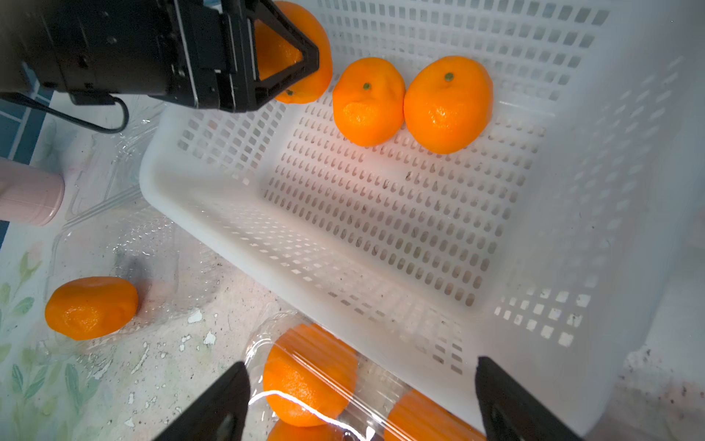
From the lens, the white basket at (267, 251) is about 19 cm away.
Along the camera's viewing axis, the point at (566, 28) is 18 cm out.
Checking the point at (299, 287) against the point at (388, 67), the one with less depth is the point at (299, 287).
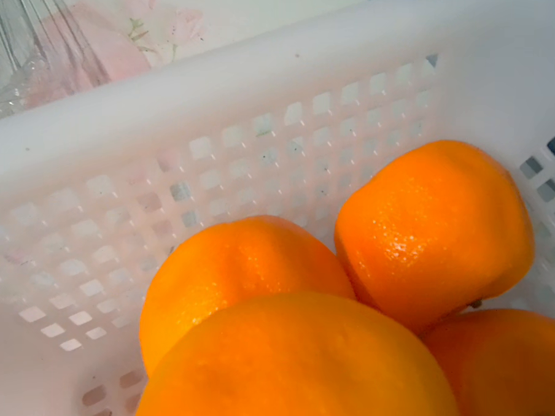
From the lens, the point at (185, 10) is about 29 cm away.
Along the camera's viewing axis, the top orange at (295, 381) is 7 cm out.
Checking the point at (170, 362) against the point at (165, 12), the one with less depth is the point at (170, 362).
